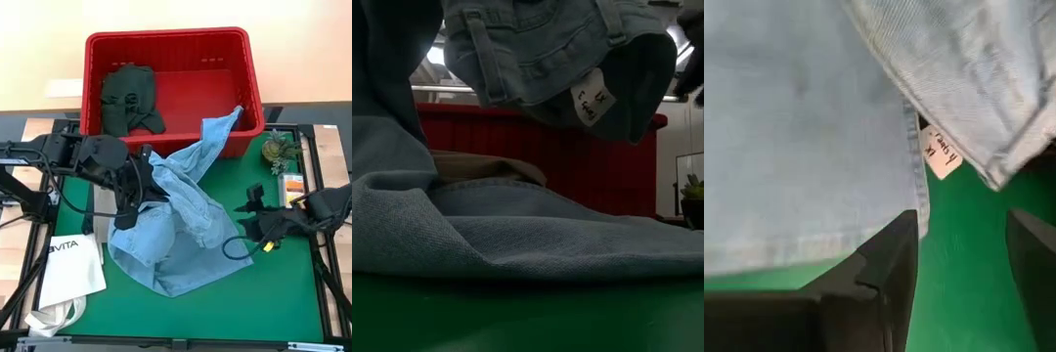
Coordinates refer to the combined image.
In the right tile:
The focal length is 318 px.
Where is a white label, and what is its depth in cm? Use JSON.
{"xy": [939, 152], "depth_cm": 30.6}
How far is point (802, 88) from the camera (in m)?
0.243
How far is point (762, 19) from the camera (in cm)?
23.5
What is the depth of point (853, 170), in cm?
25.6
